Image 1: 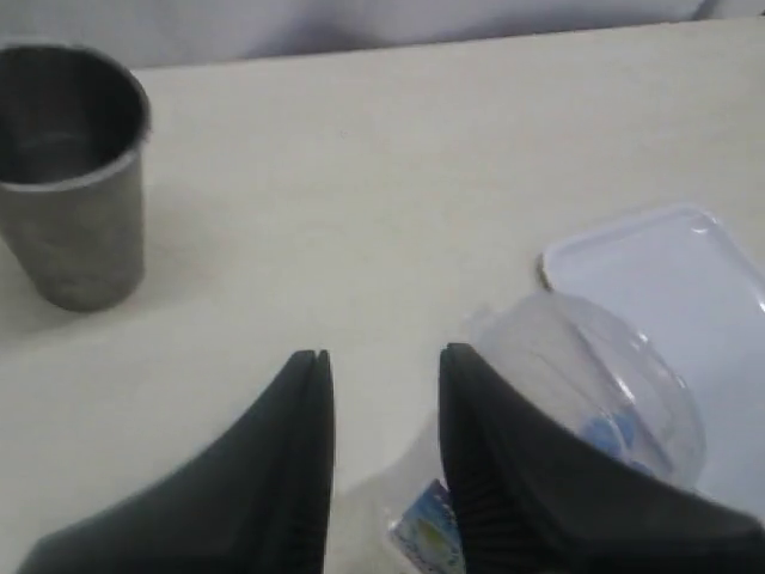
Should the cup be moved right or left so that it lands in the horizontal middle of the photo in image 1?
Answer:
Right.
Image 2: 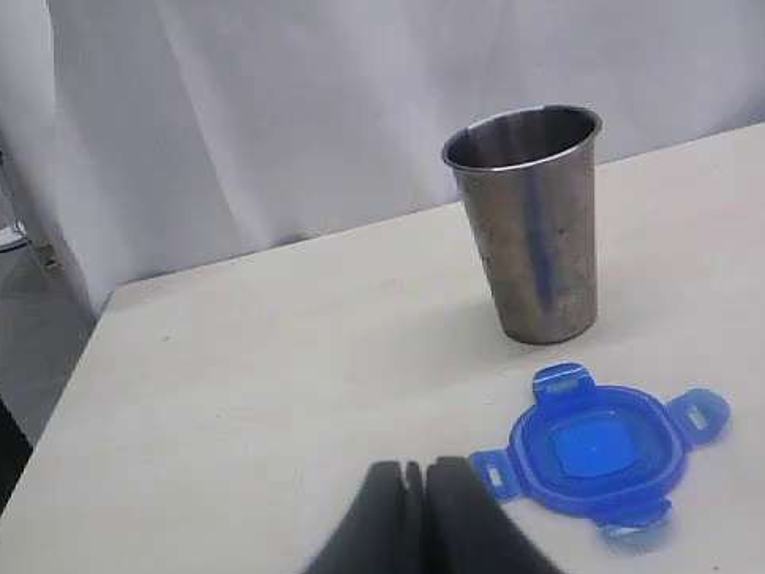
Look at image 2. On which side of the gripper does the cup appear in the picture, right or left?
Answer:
Right.
